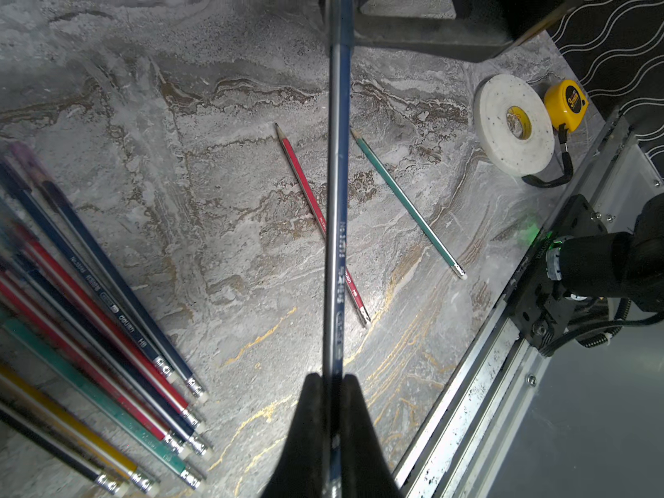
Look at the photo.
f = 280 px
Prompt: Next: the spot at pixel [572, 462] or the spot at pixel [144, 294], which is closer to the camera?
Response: the spot at pixel [144, 294]

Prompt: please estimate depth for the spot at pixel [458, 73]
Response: 32.0 cm

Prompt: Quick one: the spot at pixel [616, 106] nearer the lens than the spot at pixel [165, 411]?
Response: no

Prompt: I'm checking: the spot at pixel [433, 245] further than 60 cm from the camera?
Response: no

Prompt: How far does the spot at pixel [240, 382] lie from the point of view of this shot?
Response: 21.0 cm

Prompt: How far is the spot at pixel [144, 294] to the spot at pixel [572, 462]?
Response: 43.4 cm

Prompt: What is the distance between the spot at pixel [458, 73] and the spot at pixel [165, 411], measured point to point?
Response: 41.6 cm

